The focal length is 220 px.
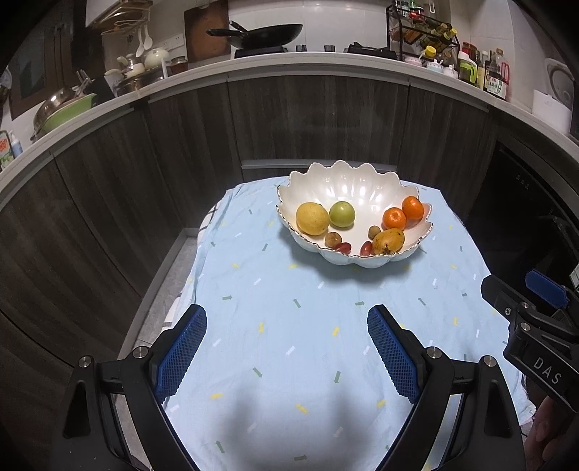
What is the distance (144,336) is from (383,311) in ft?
3.15

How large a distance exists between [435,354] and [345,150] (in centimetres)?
75.5

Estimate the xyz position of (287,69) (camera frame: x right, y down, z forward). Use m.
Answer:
(0.001, -0.540, 0.523)

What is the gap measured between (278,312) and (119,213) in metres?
0.70

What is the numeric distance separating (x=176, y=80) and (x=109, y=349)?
0.97 metres

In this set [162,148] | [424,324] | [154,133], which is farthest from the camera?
[162,148]

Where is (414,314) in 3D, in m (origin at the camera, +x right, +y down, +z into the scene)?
(0.184, 0.098, 0.276)

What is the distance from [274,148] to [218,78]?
327mm

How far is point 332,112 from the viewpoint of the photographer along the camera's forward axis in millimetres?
613

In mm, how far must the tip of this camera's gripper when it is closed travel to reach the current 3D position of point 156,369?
85

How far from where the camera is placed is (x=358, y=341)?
0.850ft

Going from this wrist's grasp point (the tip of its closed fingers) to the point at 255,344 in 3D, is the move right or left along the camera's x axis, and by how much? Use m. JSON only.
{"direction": "left", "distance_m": 0.040}

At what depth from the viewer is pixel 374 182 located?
1.473 feet

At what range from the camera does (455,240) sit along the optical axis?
14.23 inches

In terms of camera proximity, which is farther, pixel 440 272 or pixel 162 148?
pixel 162 148

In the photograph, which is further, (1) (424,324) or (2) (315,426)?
(1) (424,324)

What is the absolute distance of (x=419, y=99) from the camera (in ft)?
1.69

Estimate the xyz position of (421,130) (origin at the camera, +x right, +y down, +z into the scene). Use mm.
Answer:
(461, -400, 588)

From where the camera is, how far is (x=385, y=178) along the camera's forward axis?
17.14 inches

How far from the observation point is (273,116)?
64.7 cm

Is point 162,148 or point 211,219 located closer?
point 211,219

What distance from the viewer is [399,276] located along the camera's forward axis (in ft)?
1.07

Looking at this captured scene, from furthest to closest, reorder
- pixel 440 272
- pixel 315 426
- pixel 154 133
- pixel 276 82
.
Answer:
pixel 154 133, pixel 276 82, pixel 440 272, pixel 315 426

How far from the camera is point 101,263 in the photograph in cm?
55.0

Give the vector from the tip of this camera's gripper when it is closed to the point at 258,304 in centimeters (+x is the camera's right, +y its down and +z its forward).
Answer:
(-4.1, 4.7, 17.6)

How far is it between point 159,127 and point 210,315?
2.589 feet

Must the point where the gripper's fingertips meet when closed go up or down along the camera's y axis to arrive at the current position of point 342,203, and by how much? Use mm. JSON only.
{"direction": "up", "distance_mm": 112}
